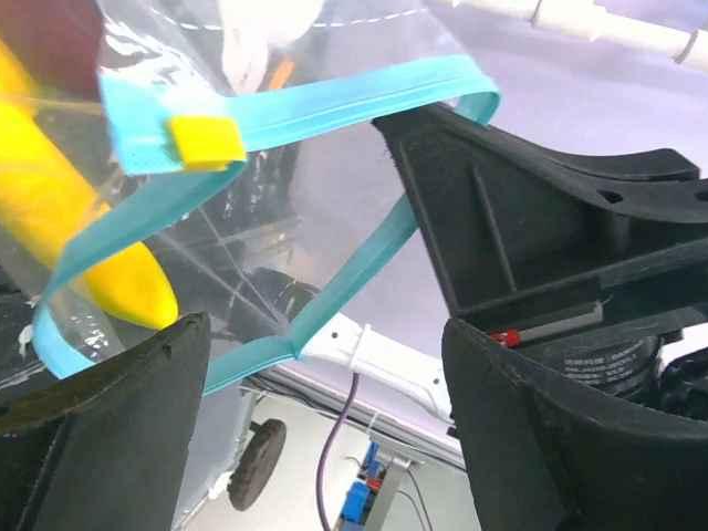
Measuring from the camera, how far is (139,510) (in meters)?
0.094

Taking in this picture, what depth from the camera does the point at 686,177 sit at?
181 millimetres

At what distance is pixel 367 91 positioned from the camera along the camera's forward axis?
0.142 m

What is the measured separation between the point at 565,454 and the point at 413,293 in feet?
2.402

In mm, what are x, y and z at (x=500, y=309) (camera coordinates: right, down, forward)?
(53, 16, 177)

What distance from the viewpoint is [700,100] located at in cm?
63.3

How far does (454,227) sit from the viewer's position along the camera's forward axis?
17.3 cm

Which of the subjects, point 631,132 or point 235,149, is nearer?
point 235,149

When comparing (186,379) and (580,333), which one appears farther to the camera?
(580,333)

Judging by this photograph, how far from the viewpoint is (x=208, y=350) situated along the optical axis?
0.482 ft

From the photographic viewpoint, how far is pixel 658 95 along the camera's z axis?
644 millimetres

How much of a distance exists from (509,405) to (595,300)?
0.088 m

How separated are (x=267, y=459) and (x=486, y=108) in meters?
1.749

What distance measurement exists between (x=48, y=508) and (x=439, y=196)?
0.140 meters

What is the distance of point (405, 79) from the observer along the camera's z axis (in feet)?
0.482

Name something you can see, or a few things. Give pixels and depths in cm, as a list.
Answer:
- teal zipper (335, 105): 13.7 cm
- yellow slider (206, 141): 11.2 cm

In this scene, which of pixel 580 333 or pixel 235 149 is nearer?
pixel 235 149

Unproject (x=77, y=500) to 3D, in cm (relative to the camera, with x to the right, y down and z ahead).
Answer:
(-4.2, 3.6, 7.0)
